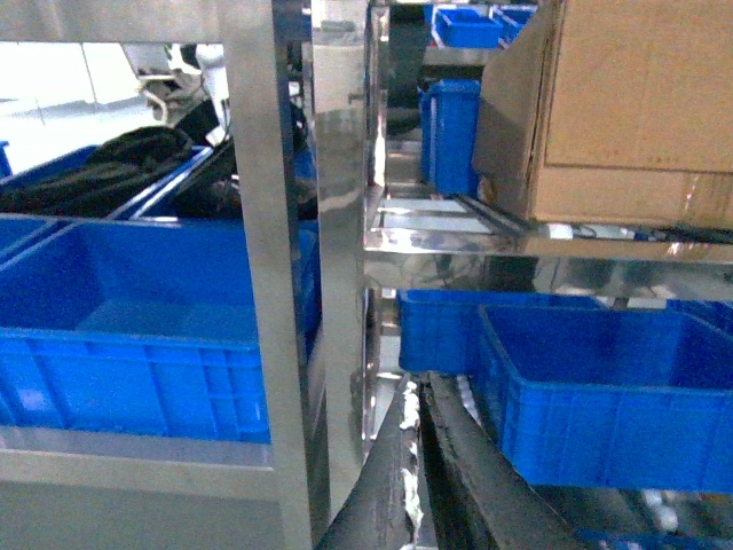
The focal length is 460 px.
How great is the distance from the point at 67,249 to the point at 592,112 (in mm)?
807

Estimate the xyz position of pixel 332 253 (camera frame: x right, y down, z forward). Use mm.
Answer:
(-38, -28, 391)

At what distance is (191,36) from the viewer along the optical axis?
1.031 feet

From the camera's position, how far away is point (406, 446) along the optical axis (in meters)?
0.076

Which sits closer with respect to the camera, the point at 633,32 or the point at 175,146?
the point at 633,32

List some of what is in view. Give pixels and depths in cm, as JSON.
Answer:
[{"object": "box", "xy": [623, 109], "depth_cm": 40.5}]

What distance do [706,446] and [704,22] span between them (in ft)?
1.775

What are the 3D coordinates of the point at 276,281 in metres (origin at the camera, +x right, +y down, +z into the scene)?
(-0.090, -0.005, 0.410)

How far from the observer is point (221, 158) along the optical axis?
892 millimetres

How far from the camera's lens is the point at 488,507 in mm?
63

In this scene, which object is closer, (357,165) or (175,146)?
(357,165)

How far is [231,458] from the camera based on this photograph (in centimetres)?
55.2

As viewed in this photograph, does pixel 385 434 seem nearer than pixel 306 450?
Yes

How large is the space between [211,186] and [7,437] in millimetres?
502

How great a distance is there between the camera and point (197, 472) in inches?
21.59

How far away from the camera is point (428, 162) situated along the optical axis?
92.3 centimetres

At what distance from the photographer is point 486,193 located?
629mm

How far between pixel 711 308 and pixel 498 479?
42.39 inches
